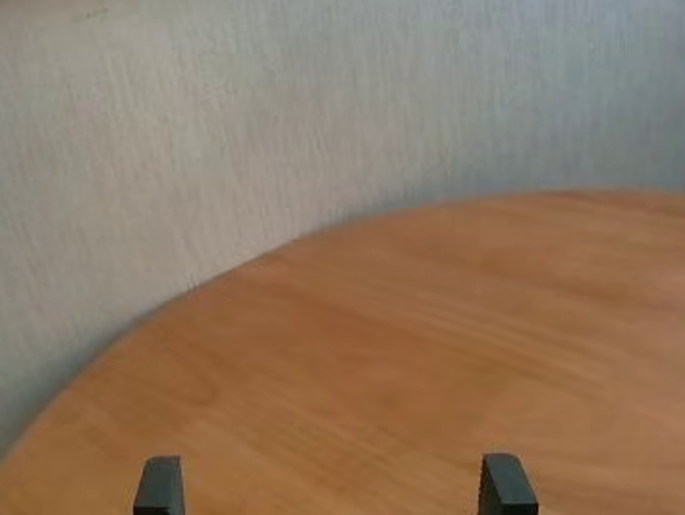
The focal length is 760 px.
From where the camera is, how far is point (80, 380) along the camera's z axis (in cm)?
47.7

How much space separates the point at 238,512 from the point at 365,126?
0.335 m

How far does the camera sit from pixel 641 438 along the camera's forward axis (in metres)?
0.369

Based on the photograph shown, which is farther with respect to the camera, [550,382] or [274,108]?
[274,108]

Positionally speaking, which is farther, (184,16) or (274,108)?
(274,108)

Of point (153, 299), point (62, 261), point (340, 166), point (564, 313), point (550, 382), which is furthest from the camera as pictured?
point (340, 166)

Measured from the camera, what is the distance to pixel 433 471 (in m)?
0.370

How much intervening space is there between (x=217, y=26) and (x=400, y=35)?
0.156m

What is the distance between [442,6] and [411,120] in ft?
0.297

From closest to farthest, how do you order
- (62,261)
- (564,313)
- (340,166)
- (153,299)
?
(564,313) < (62,261) < (153,299) < (340,166)

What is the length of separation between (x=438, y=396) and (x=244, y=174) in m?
0.230

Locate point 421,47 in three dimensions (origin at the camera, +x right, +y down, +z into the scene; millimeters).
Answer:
(61, -165, 606)

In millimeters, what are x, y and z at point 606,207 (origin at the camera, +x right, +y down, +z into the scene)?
(190, -36, 562)

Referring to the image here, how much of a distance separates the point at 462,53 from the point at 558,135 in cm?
15.8

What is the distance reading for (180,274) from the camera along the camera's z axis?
0.548 meters

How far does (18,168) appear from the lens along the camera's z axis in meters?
0.455

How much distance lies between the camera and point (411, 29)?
59.5cm

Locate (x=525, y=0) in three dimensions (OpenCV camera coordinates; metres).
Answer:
(0.153, -0.215, 0.654)

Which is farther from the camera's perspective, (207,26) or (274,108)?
(274,108)

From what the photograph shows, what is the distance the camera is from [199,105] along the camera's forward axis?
513 mm

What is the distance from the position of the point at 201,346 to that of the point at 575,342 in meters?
0.230

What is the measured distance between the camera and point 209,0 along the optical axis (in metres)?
0.492

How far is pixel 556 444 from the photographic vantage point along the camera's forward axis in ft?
1.224
